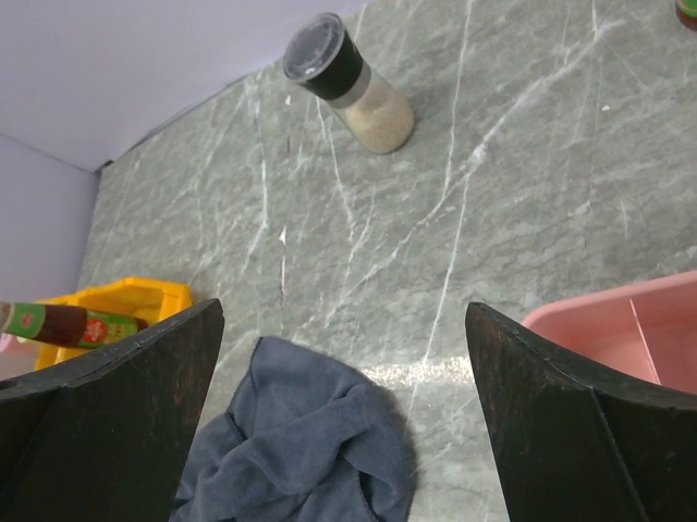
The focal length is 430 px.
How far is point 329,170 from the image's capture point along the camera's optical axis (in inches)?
18.93

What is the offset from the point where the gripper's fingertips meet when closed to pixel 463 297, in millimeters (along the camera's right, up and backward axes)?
(93, -13, -201)

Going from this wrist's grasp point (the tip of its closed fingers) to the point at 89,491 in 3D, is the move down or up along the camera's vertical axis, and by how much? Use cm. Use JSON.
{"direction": "down", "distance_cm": 2.5}

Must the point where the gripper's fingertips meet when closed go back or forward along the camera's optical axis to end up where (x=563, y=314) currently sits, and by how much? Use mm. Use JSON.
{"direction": "forward", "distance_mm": 82}

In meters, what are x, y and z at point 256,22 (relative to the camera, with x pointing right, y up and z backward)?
(-0.134, 0.318, -0.571)

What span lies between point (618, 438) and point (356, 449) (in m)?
0.306

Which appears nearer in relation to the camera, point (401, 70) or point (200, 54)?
point (401, 70)

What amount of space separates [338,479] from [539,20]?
43.9 centimetres

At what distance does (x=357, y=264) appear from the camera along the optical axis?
421 mm

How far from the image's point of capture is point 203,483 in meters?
0.367

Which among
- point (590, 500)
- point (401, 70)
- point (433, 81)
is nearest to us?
point (590, 500)

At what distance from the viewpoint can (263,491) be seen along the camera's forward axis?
36.0cm

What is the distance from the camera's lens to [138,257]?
667 millimetres

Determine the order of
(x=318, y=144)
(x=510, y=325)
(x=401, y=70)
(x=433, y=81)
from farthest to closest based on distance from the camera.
(x=318, y=144) → (x=401, y=70) → (x=433, y=81) → (x=510, y=325)

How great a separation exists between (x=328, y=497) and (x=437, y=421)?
11.3 centimetres

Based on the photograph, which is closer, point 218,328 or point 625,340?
point 218,328

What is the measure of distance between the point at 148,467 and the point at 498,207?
1.047 ft

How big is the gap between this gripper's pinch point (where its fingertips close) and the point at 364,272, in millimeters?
265

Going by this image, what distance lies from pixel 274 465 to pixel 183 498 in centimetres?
14.3

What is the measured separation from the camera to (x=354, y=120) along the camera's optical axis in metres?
0.403

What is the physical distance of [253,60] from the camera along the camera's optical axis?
2.072 ft

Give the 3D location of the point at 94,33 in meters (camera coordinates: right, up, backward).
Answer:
(-0.359, 0.309, -0.580)

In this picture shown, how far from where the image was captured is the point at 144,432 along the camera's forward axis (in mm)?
98

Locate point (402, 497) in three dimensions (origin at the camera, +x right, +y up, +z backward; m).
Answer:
(0.034, -0.177, -0.315)

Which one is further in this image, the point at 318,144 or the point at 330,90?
the point at 318,144

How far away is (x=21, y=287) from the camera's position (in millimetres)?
735

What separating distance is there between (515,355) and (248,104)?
60.0cm
